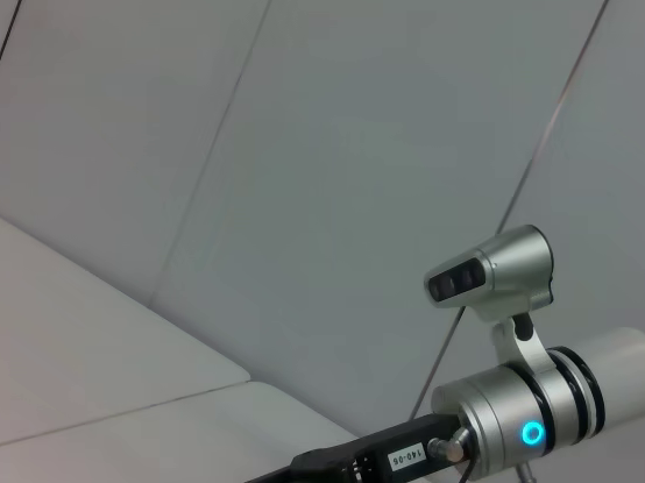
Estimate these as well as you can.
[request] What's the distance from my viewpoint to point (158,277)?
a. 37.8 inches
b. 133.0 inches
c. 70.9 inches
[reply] a. 37.8 inches
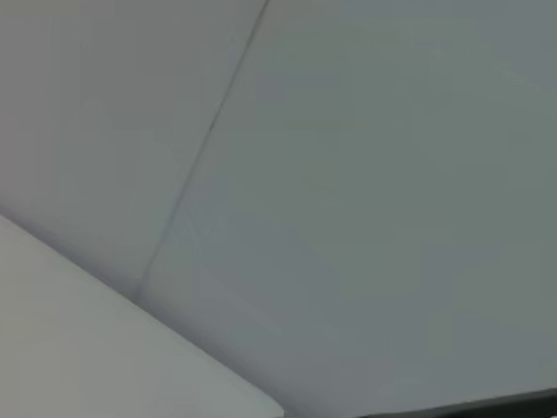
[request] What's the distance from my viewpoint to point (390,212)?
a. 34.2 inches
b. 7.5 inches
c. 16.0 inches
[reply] a. 34.2 inches
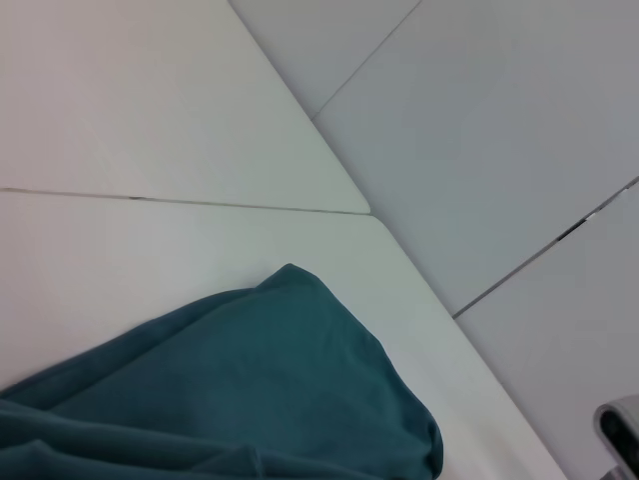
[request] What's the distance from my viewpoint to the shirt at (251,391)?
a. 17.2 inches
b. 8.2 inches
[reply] a. 17.2 inches
